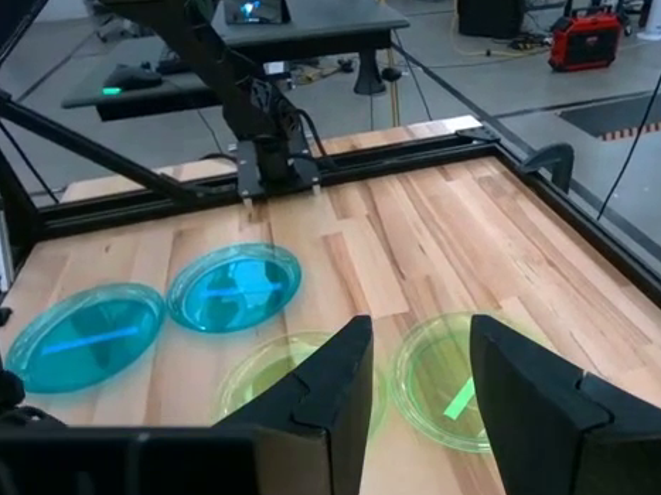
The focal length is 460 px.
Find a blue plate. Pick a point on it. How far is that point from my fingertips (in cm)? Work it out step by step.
Where the fingertips would meet: at (430, 332), depth ≈ 10.9 cm
Blue plate: at (235, 287), depth ≈ 54.3 cm
Forward = object depth − fingertip depth = 54.3 − 10.9 = 43.4 cm
Right of the fingertips ≈ -18.8 cm
Down from the fingertips ≈ 2.1 cm
Total distance = √(forward² + right² + down²) = √(43.4² + (-18.8)² + 2.1²) = 47.3 cm
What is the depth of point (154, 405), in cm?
42.0
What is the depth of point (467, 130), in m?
0.837
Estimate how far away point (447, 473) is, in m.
0.354
